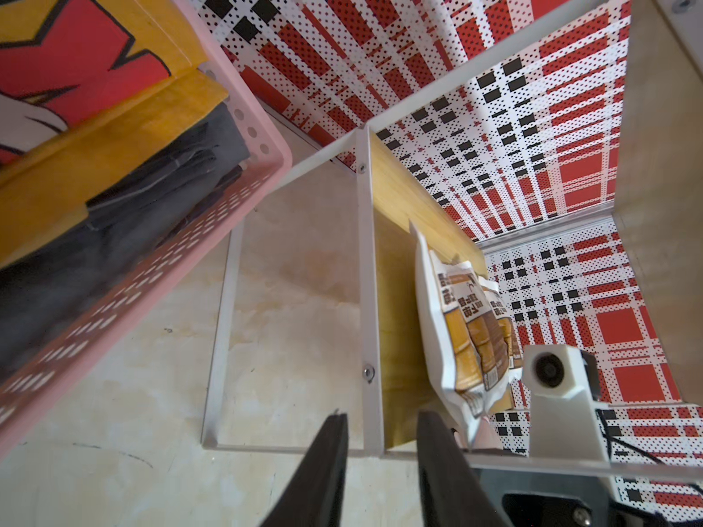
The Euclidean distance from the pink basket at (x=137, y=296) to the folded yellow garment at (x=91, y=151) measures 6.7 centimeters.
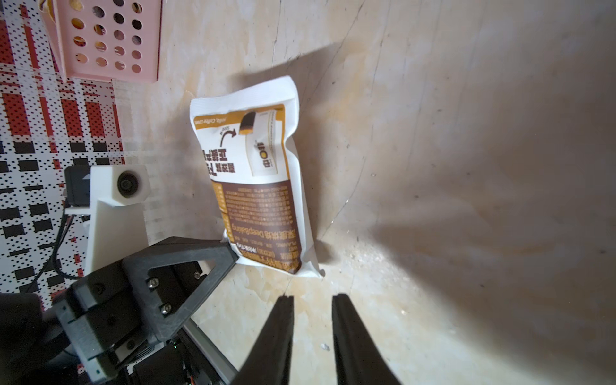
The Euclidean distance from the bag at (x=263, y=187) to the point at (x=331, y=209) measures 4.4 centimeters.
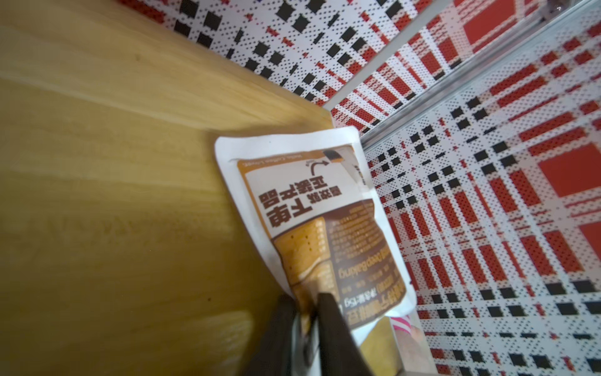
The Euclidean distance from the brown label panel at (x=324, y=221) to the point at (x=209, y=330) measures 6.0 centimeters.
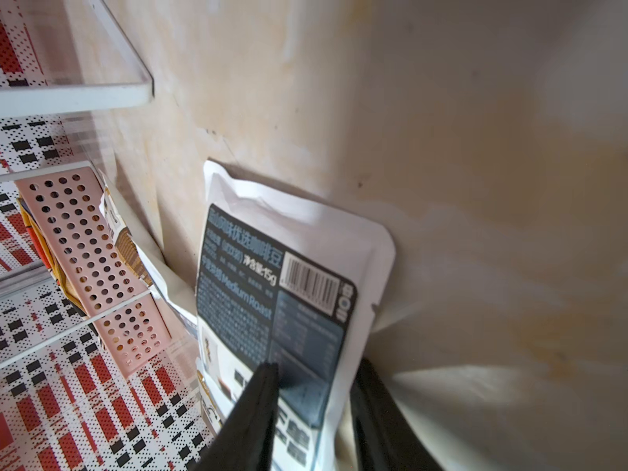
The Euclidean distance from the grey-blue pouch at (x=279, y=285) to the point at (x=392, y=363) measures 4.5 centimeters.
